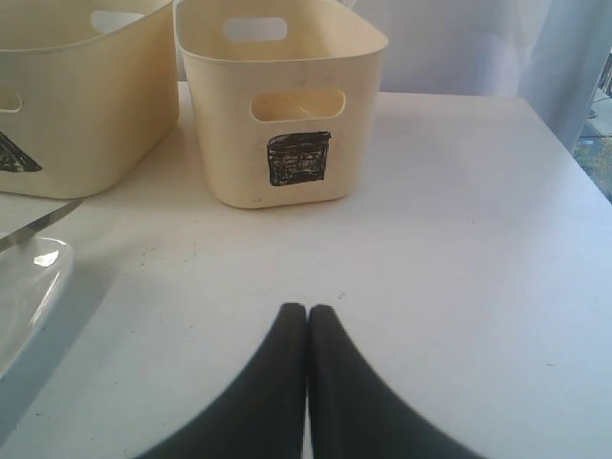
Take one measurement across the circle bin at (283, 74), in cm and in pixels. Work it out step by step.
Actual size ~ 14.6 cm
Edge pixels: (193, 104), (374, 104)
Apparent size = 374 - 193 = 181 px
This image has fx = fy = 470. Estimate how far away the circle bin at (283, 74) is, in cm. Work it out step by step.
Depth = focal length * actual size / apparent size = 470 * 14.6 / 181 = 37.9 cm
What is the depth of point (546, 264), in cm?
36.5
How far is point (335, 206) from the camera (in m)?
0.43
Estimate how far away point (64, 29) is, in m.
0.55
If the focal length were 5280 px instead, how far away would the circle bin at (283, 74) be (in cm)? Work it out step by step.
Depth = focal length * actual size / apparent size = 5280 * 14.6 / 181 = 425.9 cm
